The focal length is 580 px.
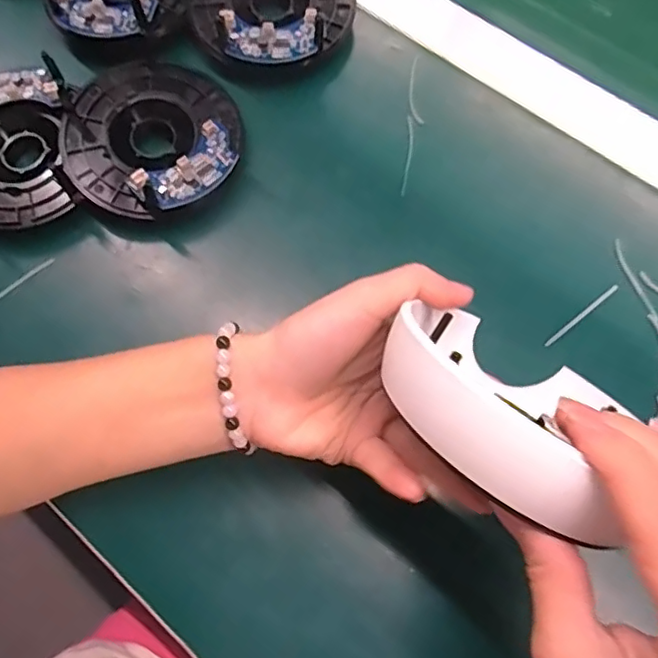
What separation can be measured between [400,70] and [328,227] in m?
0.122

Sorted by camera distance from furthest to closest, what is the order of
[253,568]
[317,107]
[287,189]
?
[317,107], [287,189], [253,568]

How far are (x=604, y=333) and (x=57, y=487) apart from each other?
0.930ft

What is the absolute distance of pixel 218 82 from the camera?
36.0cm

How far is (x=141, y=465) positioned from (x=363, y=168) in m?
0.209

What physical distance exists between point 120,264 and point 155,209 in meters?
0.037

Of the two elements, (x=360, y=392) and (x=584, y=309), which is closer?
(x=360, y=392)

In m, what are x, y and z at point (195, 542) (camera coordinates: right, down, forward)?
(-0.065, 0.103, 0.267)

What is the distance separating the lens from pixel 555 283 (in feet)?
1.058

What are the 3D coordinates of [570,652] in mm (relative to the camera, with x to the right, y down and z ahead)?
(71, 95, 168)

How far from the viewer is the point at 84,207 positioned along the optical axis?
1.059 ft

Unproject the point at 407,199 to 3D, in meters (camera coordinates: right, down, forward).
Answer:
(0.044, -0.074, 0.341)

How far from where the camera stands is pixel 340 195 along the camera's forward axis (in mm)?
338

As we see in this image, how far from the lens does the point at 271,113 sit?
360mm

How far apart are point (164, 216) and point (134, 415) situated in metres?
0.138

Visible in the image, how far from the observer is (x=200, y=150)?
1.079 ft

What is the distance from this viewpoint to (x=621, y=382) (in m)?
0.301

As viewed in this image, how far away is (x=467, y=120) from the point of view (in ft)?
1.197

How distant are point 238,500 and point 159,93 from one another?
241 millimetres

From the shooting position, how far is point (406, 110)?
364 millimetres

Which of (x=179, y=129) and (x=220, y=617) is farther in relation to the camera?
(x=179, y=129)

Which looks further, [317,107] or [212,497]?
[317,107]

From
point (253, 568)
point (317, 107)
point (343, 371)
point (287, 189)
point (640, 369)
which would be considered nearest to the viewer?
point (343, 371)
